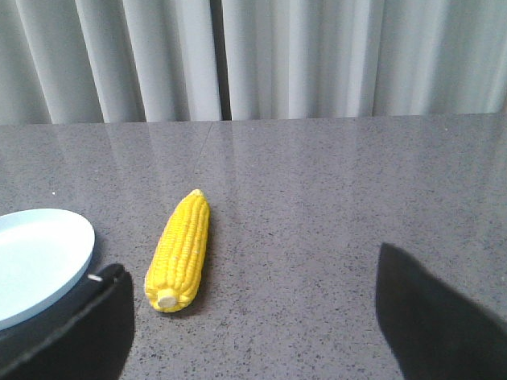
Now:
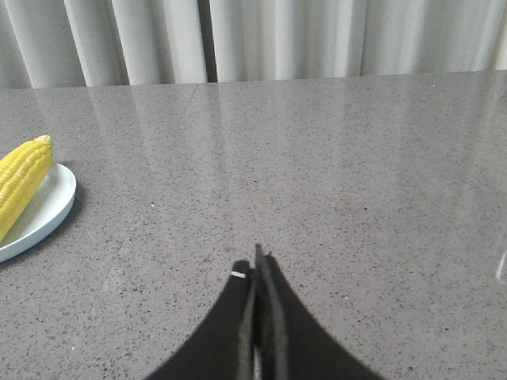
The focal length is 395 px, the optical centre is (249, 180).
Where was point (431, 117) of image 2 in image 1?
[444, 166]
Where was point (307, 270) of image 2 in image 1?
[323, 339]
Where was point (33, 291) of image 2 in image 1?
hidden
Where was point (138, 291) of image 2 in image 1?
[156, 356]
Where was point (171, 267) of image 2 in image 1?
[188, 331]
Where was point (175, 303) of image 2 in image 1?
[193, 372]
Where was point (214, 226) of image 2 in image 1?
[230, 285]
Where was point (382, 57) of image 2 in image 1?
[394, 98]
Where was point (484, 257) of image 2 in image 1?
hidden
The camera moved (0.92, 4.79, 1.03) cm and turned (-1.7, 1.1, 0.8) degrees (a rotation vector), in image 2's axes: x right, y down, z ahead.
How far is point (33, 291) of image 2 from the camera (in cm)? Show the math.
Match in image 1: hidden, so can't triangulate
Depth ~ 33.2 cm
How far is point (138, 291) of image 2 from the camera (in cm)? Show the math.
Match in image 1: (156, 356)
Lens distortion: small
With the camera's turn undone = (156, 356) rotated by (1.7, -1.1, -0.8) degrees = (152, 344)
Shift in y = 344 - 291 = 53 px
Pixels from centre = 344 - 180 = 164 px
Depth = (focal length * move down - pixels from centre * move ahead) / shift = (395 * 4.79 - 164 * 1.03) / 53 = (1892.05 - 168.92) / 53 = 1723.13 / 53 = 32.5 cm
